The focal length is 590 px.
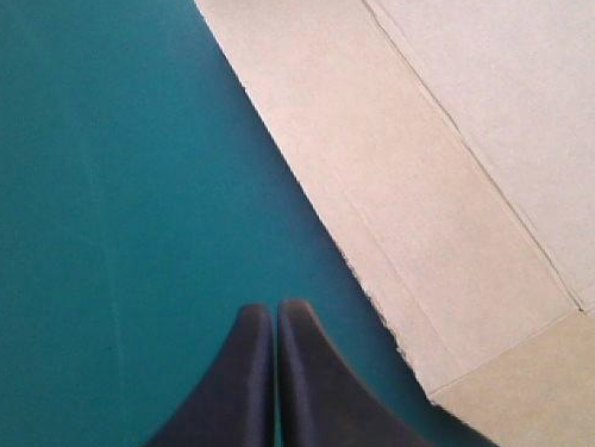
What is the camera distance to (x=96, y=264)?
0.393 m

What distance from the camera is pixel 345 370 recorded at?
0.091 metres

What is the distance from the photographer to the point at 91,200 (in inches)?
15.84

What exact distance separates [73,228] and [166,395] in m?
0.131

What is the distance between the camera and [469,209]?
0.339m

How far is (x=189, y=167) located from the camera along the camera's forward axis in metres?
0.389

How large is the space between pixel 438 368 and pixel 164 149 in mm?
221

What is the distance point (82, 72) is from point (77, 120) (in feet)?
0.125

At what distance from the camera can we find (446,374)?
1.041ft

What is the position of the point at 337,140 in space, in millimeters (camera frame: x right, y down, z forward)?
(24, -51, 360)

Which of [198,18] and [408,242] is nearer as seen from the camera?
[408,242]

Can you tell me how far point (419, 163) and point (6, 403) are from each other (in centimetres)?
30.9

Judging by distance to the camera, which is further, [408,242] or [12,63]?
[12,63]

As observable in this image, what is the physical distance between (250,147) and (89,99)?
0.434 ft

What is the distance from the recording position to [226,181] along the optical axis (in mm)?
380

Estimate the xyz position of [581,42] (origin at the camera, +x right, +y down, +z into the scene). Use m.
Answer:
(0.160, -0.103, 0.340)

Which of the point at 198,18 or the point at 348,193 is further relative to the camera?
the point at 198,18

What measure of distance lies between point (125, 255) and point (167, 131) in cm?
8.9

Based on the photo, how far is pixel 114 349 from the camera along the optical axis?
1.242ft

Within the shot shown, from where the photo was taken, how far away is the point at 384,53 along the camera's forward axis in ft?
1.207

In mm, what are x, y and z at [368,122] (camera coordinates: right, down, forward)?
(43, -62, 360)
